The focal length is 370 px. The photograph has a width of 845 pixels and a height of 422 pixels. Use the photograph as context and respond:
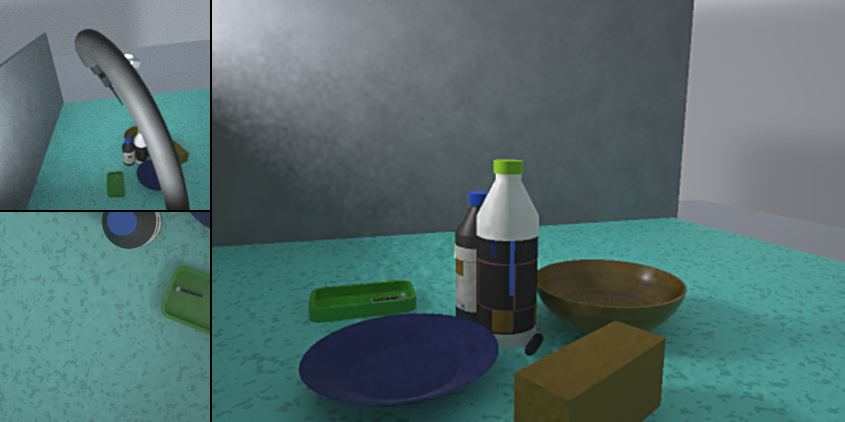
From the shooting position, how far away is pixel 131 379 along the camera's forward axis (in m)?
0.59

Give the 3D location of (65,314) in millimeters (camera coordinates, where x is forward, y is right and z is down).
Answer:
(588, -61, -3)

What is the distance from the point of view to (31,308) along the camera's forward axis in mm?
598

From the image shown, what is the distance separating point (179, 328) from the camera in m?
0.55

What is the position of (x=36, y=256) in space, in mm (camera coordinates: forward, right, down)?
(576, -104, -92)

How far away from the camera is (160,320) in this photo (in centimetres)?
55.5

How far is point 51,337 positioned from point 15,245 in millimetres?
153

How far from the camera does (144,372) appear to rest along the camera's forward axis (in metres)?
0.58

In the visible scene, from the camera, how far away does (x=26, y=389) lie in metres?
0.64

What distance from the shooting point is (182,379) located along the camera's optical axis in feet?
1.87

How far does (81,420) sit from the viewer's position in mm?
627

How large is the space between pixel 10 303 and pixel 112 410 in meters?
0.24

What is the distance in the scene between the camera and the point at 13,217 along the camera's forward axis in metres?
0.57

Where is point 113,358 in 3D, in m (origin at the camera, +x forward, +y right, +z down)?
(0.587, 0.013, 0.065)
